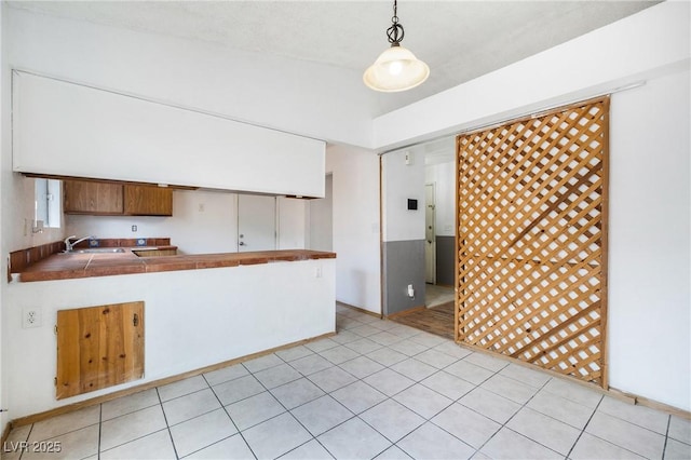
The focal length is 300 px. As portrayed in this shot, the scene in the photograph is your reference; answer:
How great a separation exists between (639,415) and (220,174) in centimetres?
340

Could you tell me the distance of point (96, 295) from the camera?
6.35ft

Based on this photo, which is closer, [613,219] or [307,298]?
[613,219]

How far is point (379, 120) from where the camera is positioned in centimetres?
349

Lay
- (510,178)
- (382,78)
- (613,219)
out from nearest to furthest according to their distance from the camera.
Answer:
(382,78) → (613,219) → (510,178)

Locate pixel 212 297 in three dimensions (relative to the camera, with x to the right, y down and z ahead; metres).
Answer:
(-1.08, 0.54, 2.38)

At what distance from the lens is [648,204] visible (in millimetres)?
1953

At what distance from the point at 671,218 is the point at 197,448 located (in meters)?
3.11

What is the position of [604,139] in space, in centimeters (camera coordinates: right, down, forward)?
(182, -63, 208)

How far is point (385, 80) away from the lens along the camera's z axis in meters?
1.76

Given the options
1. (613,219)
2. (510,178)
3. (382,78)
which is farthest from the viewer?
(510,178)

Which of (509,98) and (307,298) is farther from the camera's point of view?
(307,298)

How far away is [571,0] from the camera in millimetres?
2215

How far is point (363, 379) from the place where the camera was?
7.40ft

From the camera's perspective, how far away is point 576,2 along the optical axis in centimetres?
224

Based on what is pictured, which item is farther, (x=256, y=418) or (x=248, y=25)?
(x=248, y=25)

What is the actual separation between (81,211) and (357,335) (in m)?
3.60

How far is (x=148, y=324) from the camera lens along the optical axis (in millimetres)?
2107

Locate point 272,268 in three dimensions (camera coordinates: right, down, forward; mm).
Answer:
(-672, 354, 2723)

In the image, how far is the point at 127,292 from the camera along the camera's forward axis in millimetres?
2039

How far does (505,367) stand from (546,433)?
832 mm

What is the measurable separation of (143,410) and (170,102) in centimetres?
216

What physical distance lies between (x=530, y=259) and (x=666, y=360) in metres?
0.97
